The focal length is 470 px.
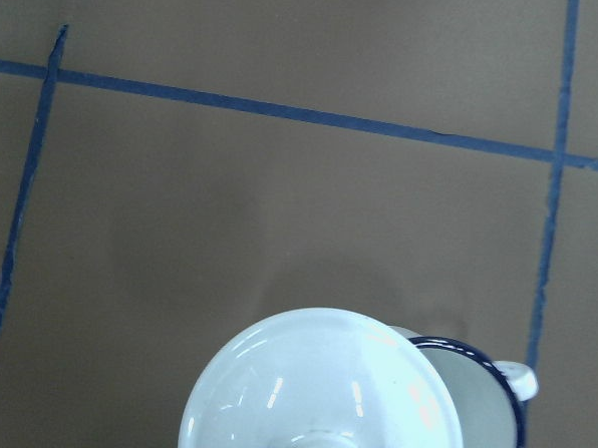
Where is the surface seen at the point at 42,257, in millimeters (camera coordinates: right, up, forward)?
(-186, -24, 335)

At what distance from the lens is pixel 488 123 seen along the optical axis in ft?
1.201

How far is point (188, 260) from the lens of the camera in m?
0.342

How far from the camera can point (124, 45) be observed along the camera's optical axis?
35.1 cm

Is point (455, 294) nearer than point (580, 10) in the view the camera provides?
Yes

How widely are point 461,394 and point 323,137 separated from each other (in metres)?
0.200

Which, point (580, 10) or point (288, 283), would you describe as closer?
point (288, 283)

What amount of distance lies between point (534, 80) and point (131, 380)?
382mm

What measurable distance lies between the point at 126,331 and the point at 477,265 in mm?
265

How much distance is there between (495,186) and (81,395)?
1.125 feet

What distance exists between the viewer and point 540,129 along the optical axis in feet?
1.209

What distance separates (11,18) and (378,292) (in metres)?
0.345

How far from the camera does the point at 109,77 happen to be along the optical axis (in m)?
0.348

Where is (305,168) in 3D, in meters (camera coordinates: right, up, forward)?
(0.005, 0.042, 0.353)

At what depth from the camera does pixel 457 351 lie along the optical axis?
260 mm

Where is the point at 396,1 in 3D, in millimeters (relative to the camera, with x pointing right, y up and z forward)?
(77, 175, 369)

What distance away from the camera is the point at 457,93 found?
36.6 cm

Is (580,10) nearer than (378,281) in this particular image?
No

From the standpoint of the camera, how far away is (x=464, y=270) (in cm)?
35.6

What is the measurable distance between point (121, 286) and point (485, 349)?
27.4 cm

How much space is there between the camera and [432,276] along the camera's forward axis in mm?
354
